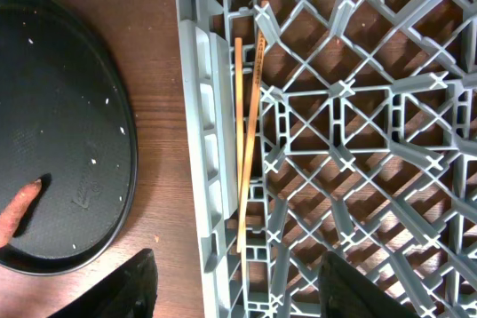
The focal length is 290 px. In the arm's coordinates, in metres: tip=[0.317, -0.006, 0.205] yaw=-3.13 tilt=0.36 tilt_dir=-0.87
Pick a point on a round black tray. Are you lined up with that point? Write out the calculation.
Round black tray: pixel (43, 124)
Where the gripper would land: (281, 163)
Offset right in the image ≈ -0.303 m
Offset up in the image ≈ 0.036 m
Image right, in the arm's axes = (cos(yaw), sin(yaw)) = (cos(-3.13), sin(-3.13)) = (-1.000, -0.012)
Image up, in the arm's axes = (-sin(yaw), cos(yaw)) = (0.012, -1.000)
Move = offset right * image right + offset up * image up = -0.303 * (-1.000, -0.012) + 0.036 * (0.012, -1.000) = (0.303, -0.032) m
Goal = tip + move = (0.317, -0.006) + (0.303, -0.032) = (0.620, -0.038) m
Length of the move = sqrt(0.303^2 + (-0.032)^2) = 0.305 m
Lined up (within 0.02 m)? 0.305 >= 0.02, so no
